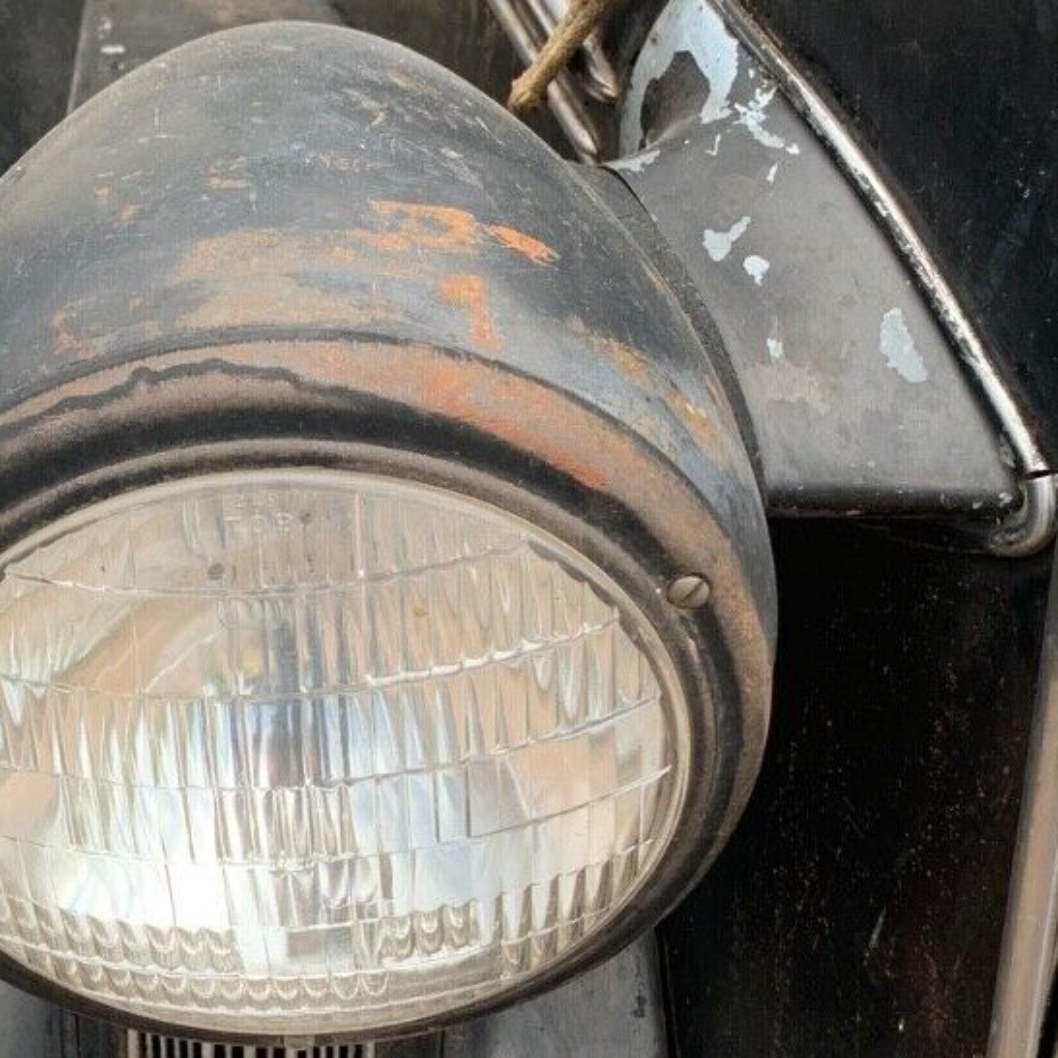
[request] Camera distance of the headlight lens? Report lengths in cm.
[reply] 82.8
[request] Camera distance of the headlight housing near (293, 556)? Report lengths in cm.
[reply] 81.2
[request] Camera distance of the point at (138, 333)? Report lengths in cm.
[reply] 77.5
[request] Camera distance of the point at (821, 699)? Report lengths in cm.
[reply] 93.2
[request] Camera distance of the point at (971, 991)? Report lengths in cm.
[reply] 88.9
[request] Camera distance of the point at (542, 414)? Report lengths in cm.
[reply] 77.0
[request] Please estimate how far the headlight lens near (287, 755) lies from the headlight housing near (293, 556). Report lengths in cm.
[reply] 4.8
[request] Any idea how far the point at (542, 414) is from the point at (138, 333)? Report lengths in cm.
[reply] 8.9
